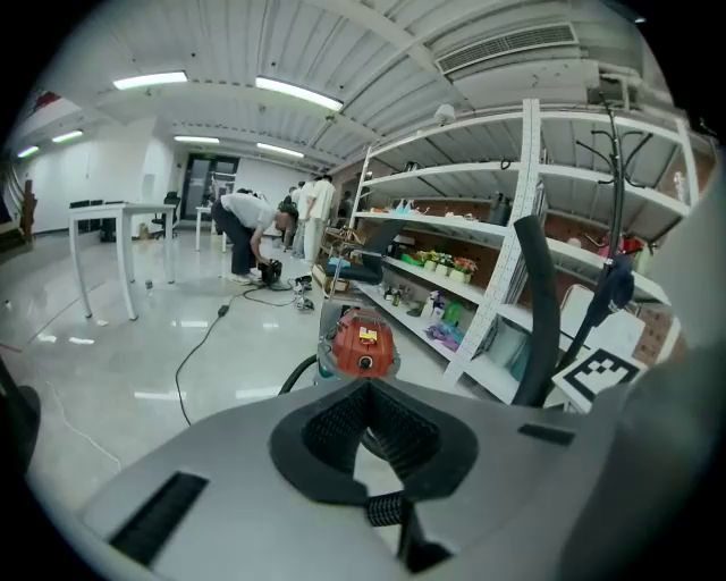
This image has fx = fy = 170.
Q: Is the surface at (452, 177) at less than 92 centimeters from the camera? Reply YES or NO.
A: NO
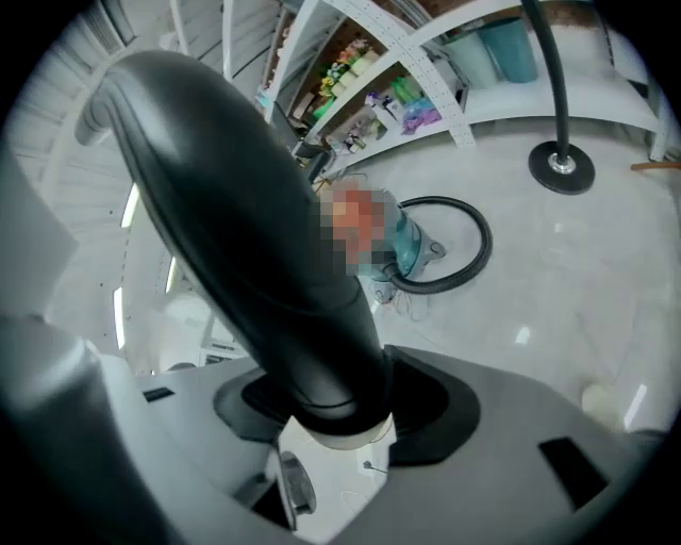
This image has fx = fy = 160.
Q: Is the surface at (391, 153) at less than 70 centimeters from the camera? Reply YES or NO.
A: NO
